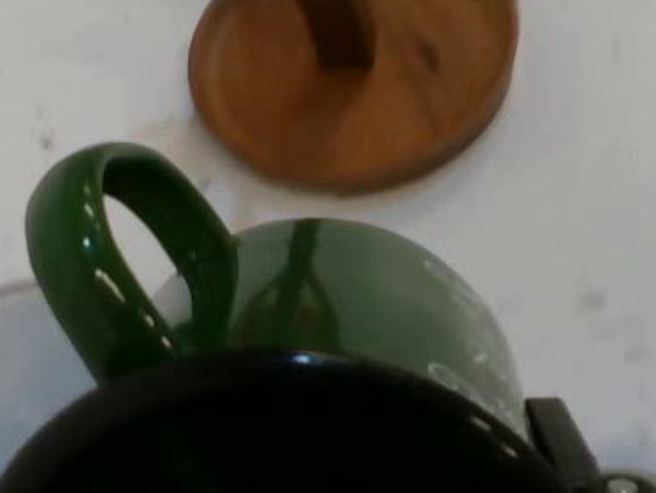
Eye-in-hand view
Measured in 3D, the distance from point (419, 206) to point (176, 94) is 143 millimetres.
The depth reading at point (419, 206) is 438 millimetres.
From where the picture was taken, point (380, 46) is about 471 millimetres away.
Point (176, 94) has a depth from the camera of 511 millimetres.
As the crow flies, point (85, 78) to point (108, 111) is 28 millimetres.
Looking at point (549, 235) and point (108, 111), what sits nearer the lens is point (549, 235).
